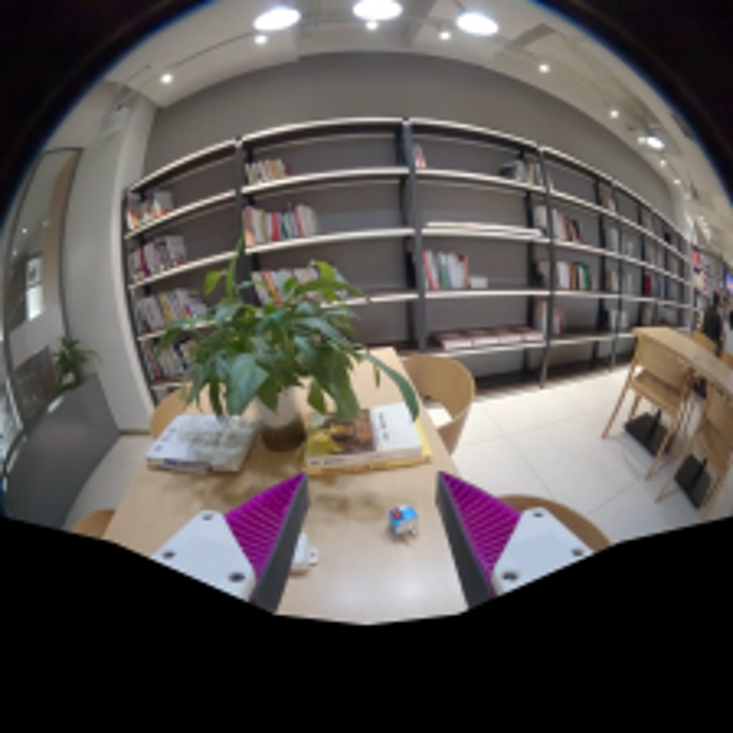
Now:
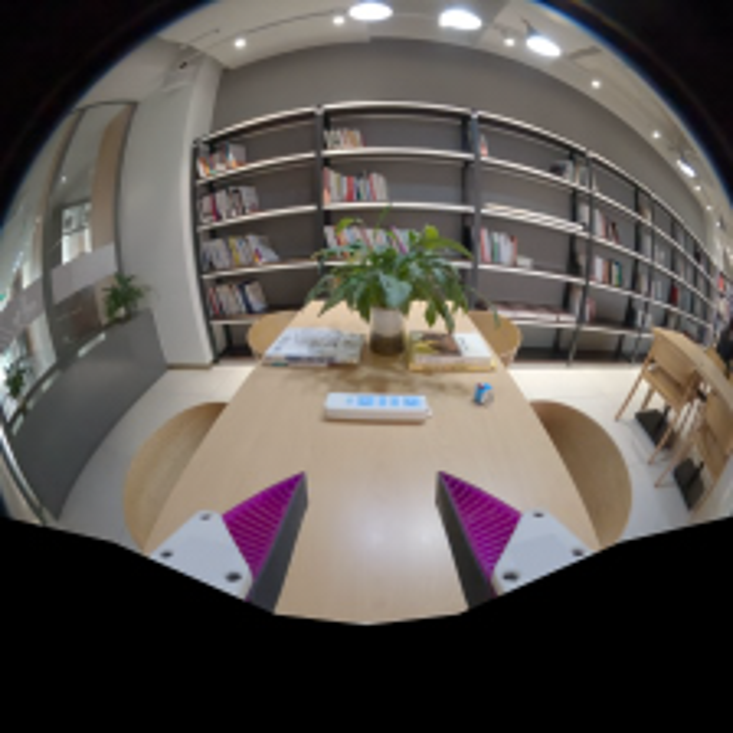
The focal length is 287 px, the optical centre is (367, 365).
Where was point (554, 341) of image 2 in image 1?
[523, 363]
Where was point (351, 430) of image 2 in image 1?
hidden
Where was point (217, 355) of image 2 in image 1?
hidden
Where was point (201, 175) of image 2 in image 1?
[130, 227]
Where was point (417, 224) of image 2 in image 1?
[353, 256]
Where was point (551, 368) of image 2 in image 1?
[522, 392]
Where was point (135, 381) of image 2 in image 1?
[90, 449]
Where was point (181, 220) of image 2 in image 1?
[113, 279]
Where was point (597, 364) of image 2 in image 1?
[573, 378]
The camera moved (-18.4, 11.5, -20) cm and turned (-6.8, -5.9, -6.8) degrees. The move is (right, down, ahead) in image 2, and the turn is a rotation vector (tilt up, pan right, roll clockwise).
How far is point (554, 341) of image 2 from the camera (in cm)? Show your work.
Same point in image 1: (523, 363)
Lens distortion: too large to triangulate
Depth by eye ~ 236.0 cm
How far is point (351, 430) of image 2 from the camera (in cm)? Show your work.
Same point in image 1: hidden, so can't triangulate
Depth by eye ~ 51.8 cm
